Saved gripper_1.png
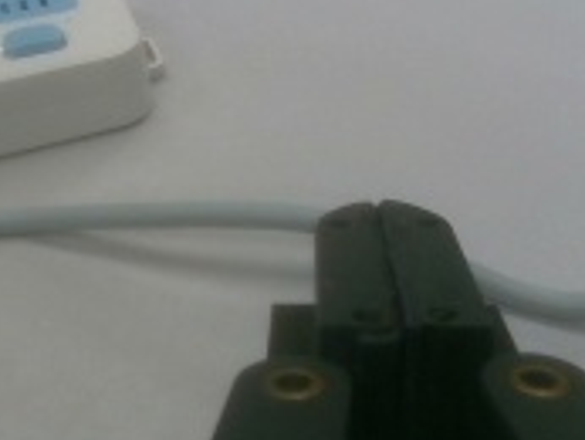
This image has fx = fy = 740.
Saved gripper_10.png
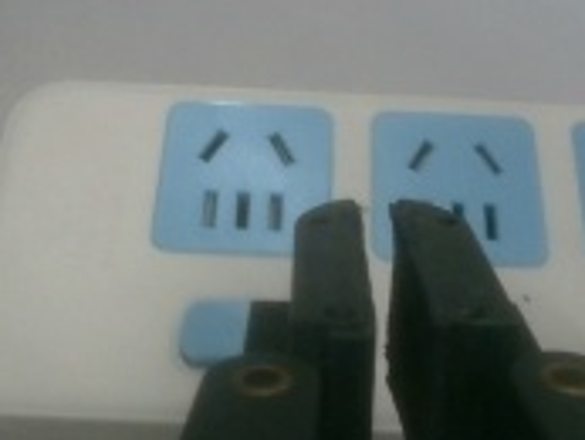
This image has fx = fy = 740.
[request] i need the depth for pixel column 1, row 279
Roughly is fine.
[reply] about 135 mm
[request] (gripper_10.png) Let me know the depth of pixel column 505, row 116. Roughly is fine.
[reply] about 152 mm
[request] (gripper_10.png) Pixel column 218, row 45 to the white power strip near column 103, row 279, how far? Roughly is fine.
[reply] about 83 mm
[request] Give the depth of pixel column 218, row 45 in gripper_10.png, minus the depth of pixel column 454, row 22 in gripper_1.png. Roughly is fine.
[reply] -100 mm
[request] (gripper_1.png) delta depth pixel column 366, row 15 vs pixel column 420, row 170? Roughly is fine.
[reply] about 62 mm
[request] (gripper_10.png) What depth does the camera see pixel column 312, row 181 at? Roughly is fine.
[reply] about 145 mm
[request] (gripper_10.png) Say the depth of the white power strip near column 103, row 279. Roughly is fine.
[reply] about 135 mm
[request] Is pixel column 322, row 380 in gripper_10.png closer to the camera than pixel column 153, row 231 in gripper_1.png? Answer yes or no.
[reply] yes
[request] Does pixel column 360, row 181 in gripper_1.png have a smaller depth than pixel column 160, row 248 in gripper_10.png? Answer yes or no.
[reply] no
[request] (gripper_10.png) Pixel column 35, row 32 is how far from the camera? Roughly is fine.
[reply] about 194 mm
